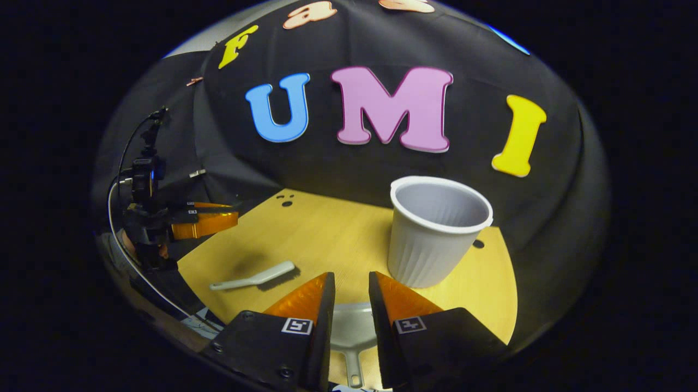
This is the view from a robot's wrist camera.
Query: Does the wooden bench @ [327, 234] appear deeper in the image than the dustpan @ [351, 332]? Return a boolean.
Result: True
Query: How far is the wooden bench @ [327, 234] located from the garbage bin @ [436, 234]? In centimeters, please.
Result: Approx. 39 centimeters
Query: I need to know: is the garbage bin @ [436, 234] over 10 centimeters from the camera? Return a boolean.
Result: True
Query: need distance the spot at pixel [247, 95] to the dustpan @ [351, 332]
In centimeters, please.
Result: Approx. 100 centimeters
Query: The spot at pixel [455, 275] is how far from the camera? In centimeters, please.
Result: Approx. 37 centimeters
